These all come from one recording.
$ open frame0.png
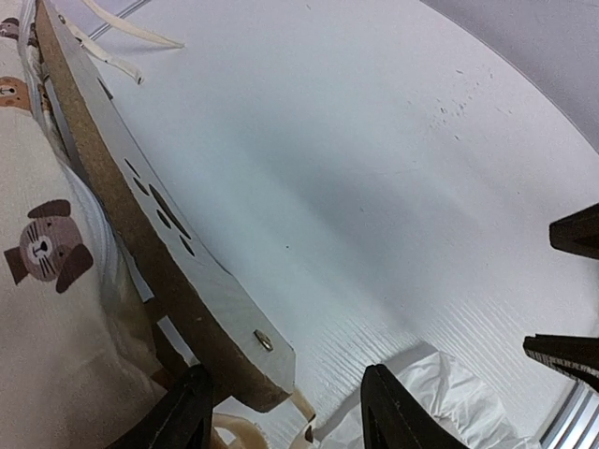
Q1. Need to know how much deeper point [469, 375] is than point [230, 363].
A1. 10.5 centimetres behind.

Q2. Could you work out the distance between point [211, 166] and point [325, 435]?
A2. Close to 24.3 centimetres.

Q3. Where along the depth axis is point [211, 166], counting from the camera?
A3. That's 27.3 centimetres.

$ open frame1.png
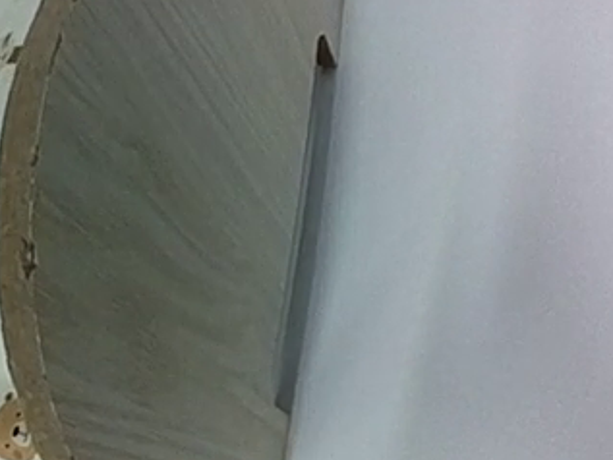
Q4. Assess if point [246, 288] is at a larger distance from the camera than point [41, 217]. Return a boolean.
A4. true

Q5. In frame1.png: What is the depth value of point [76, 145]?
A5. I'd estimate 17.3 centimetres.

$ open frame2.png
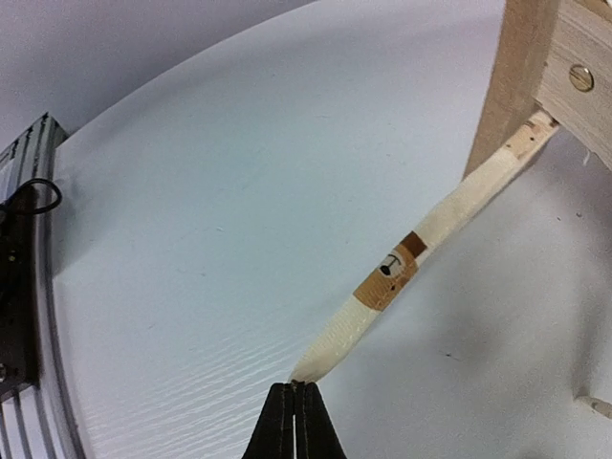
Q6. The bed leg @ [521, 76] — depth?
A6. It's 8.7 centimetres away.

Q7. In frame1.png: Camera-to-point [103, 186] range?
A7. Roughly 18.5 centimetres.

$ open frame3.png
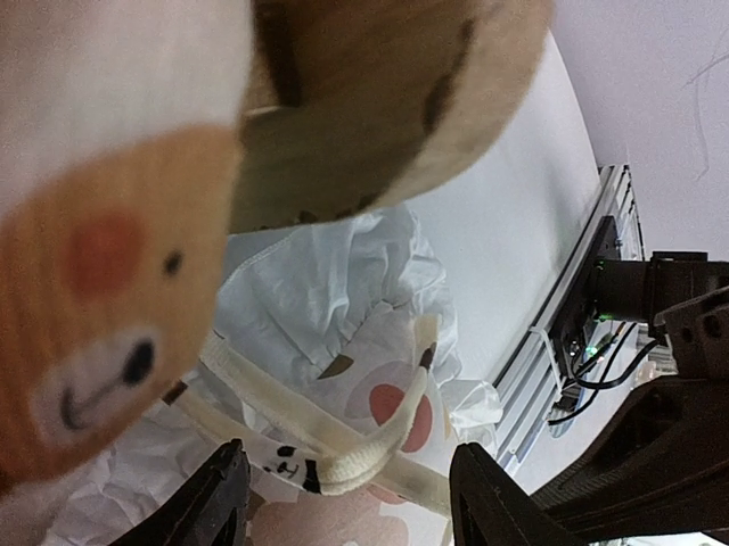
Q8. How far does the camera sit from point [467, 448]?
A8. Approximately 8.6 centimetres.

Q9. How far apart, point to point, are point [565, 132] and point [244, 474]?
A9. Around 40.7 centimetres, point to point.

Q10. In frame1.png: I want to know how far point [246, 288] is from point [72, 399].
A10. About 12.8 centimetres.

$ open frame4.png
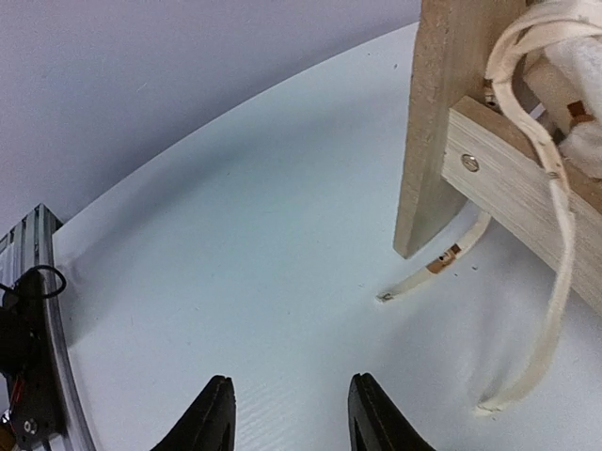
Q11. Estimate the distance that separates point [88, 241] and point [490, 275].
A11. They're about 40.6 centimetres apart.

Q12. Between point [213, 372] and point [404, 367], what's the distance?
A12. approx 13.6 centimetres

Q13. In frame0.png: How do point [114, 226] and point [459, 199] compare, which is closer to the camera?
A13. Should be point [114, 226].

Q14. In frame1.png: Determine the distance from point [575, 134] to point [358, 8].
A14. The distance is about 19.0 centimetres.

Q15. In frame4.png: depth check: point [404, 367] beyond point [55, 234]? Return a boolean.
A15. false

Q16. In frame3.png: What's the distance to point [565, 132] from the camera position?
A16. Roughly 34.5 centimetres.

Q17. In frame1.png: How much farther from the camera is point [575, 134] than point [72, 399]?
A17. 22.8 centimetres behind.

